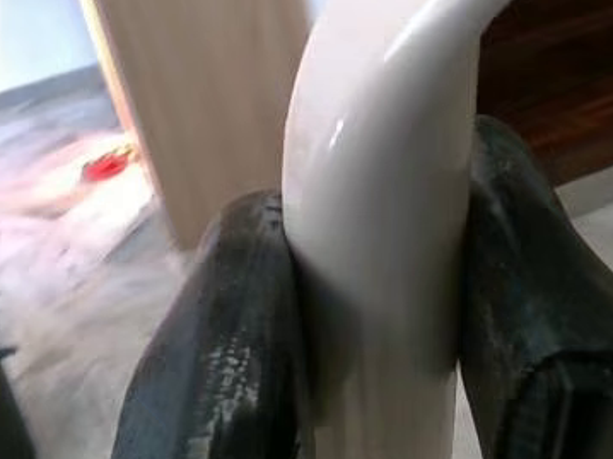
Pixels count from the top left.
range to pixel <359, 417> (m)	0.085
range to pixel <347, 210> (m)	0.068
range to pixel <357, 183> (m)	0.067
range to pixel <455, 267> (m)	0.073
range to pixel <453, 255> (m)	0.072
range to pixel <366, 456> (m)	0.091
measured depth of pixel <455, 115> (m)	0.065
